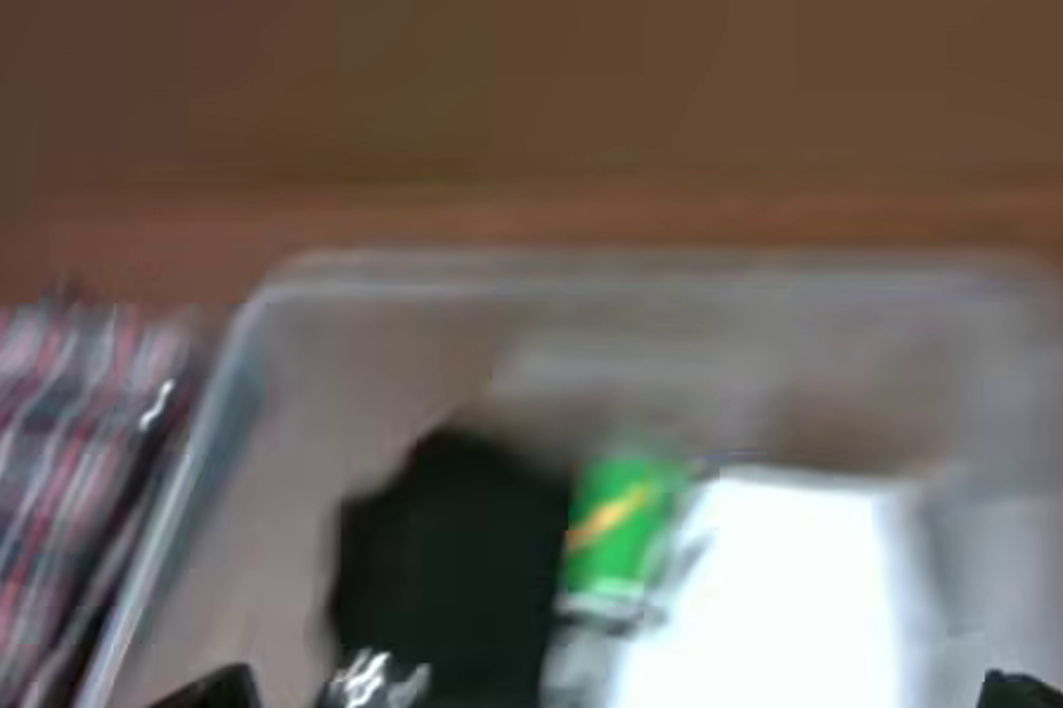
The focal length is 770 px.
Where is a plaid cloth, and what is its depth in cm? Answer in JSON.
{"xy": [10, 474], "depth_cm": 37.2}
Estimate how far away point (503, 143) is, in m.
0.431
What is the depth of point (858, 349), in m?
0.264
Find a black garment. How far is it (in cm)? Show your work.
Pixel: (451, 541)
Endpoints: (329, 609), (542, 653)
Apparent size = sqrt((542 - 329)^2 + (653 - 609)^2) = 217 px
Real size: about 8.3 cm
Depth = focal length * real size / apparent size = 770 * 8.3 / 217 = 29.5 cm
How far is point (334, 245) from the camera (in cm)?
47.2
